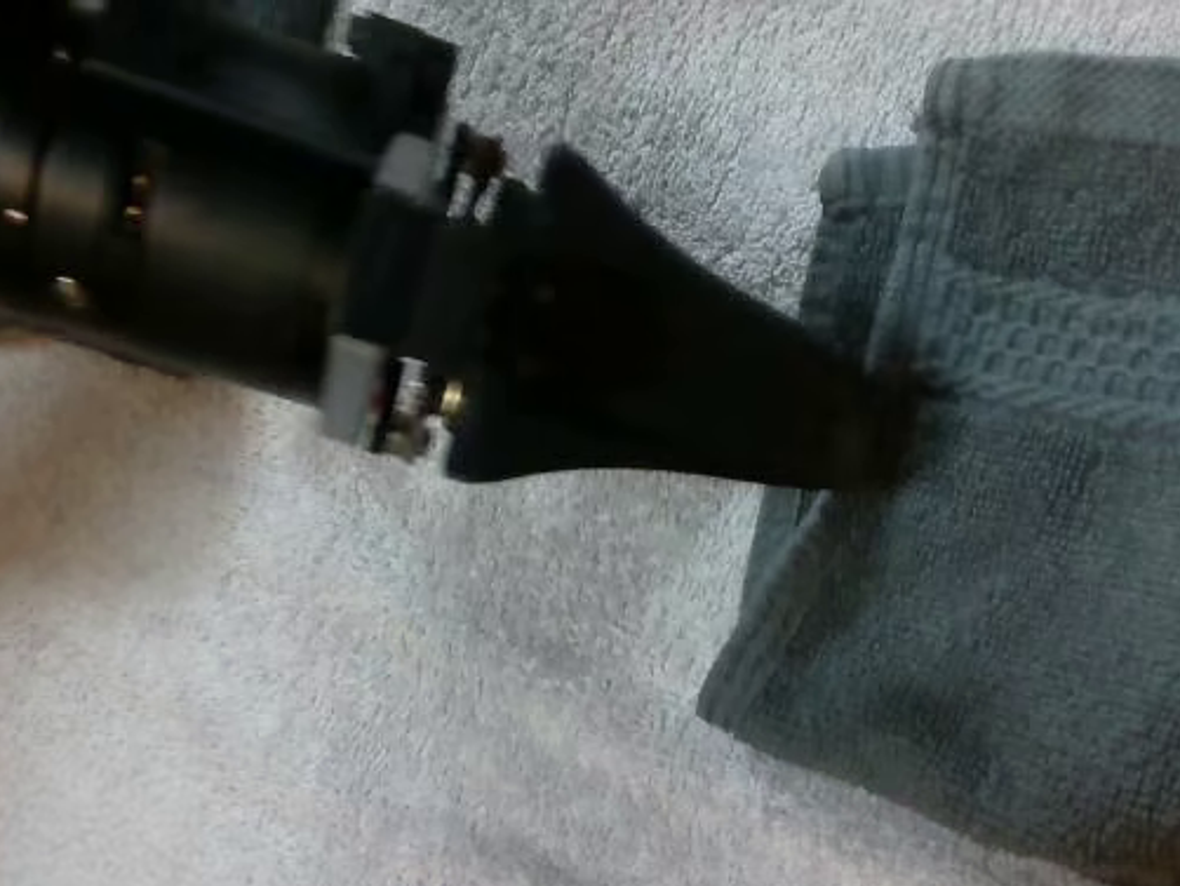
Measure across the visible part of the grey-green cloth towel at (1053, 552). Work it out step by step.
Physical span ≈ 15.7 cm
Edges: (1053, 57), (1053, 858)
Apparent span = 858 − 57 = 801 px
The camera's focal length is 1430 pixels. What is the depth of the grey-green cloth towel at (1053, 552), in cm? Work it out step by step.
Distance from the camera = focal length × physical span ÷ apparent span = 1430 × 15.7 ÷ 801 = 28.0 cm
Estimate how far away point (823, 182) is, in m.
0.312
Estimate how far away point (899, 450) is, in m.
0.297
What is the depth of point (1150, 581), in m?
0.271
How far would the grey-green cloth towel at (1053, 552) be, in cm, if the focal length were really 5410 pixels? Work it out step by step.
Distance from the camera = focal length × physical span ÷ apparent span = 5410 × 15.7 ÷ 801 = 106.0 cm
